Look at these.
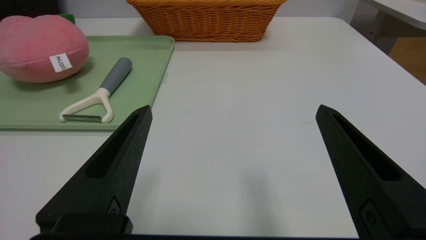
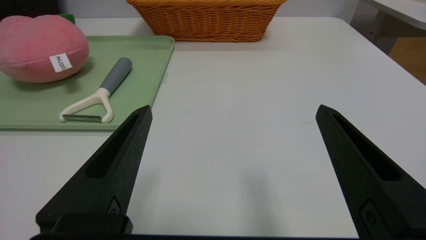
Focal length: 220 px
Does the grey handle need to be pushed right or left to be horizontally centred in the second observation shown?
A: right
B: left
A
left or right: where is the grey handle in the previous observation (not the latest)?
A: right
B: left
B
